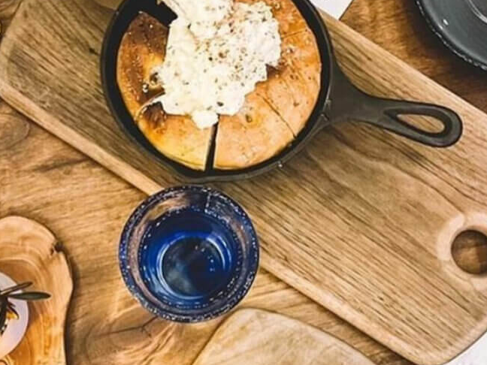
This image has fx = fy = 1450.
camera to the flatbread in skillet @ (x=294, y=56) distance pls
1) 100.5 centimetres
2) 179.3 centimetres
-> 1
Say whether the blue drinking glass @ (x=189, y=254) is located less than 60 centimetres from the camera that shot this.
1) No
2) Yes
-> 1
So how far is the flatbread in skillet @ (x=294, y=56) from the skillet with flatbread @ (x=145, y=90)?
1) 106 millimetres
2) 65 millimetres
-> 1
